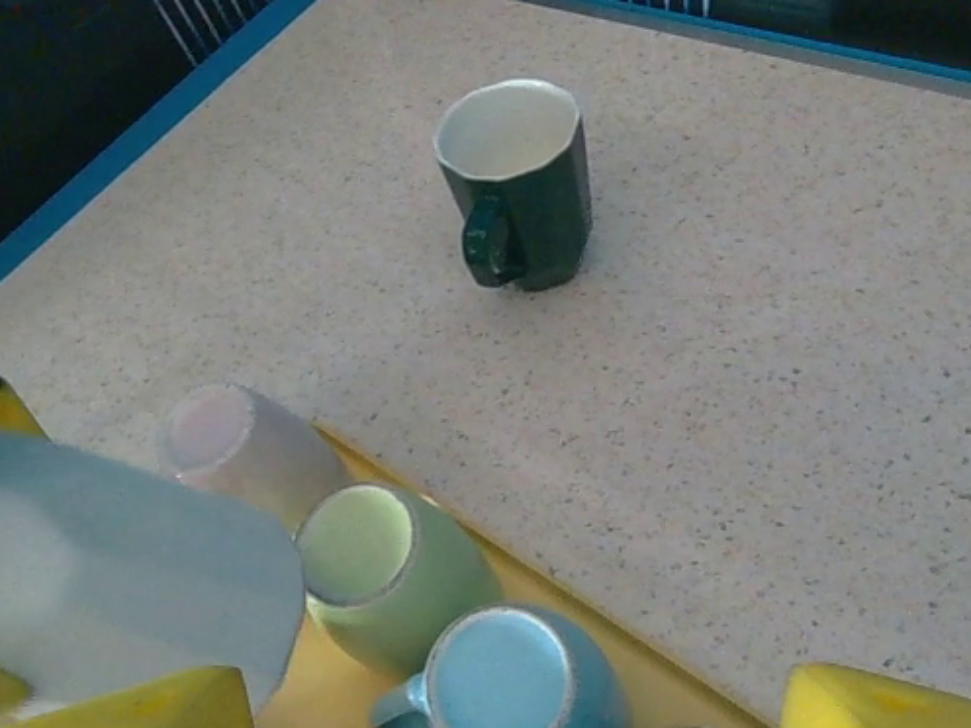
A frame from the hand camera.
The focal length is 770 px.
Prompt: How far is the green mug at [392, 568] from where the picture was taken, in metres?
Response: 0.314

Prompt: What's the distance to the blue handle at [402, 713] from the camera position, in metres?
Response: 0.308

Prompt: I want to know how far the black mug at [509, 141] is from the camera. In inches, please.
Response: 17.9

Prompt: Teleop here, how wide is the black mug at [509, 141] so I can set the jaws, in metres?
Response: 0.075

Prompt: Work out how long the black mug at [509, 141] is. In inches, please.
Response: 4.9

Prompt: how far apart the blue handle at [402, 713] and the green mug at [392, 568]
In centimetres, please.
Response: 5.8

